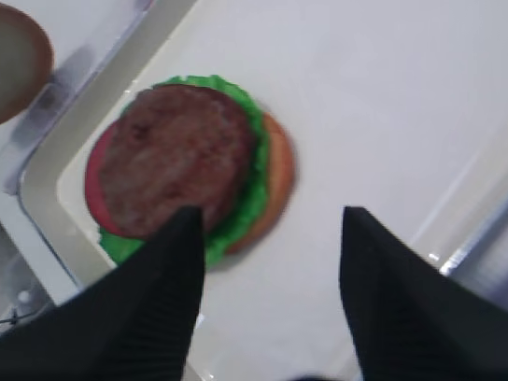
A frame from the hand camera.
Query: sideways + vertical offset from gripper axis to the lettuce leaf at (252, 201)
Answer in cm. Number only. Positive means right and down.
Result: [-1.0, 5.2]
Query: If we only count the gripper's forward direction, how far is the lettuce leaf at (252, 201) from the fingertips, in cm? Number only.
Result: 11.3
